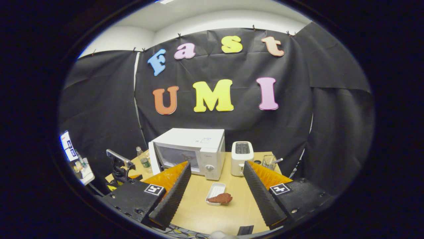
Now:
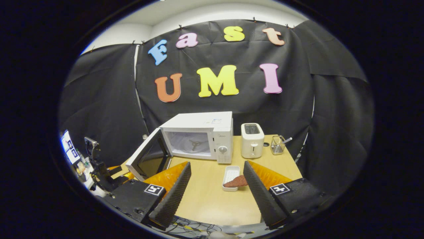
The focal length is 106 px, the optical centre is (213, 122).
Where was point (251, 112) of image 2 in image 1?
[245, 129]
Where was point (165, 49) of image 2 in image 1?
[163, 60]
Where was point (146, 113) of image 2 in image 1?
[143, 123]
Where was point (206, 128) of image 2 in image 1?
[194, 148]
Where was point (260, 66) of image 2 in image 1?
[257, 80]
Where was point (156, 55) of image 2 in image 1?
[155, 65]
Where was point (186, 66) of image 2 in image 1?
[183, 79]
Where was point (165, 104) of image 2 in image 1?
[162, 116]
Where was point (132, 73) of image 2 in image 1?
[131, 82]
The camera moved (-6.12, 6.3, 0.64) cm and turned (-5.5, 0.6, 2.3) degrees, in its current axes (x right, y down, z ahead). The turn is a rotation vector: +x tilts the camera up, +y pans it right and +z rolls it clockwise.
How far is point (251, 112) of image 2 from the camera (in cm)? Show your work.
In image 1: (245, 129)
Lens distortion: small
Corrected for the turn = (245, 129) rotated by (5.5, -0.6, -2.3) degrees = (244, 118)
Disparity in x = 244 - 251 = -7 px, too small to triangulate
Depth by eye: about 88.4 cm
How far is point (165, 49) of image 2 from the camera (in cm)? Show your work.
In image 1: (163, 60)
Lens distortion: too large to triangulate
Depth by eye: about 78.1 cm
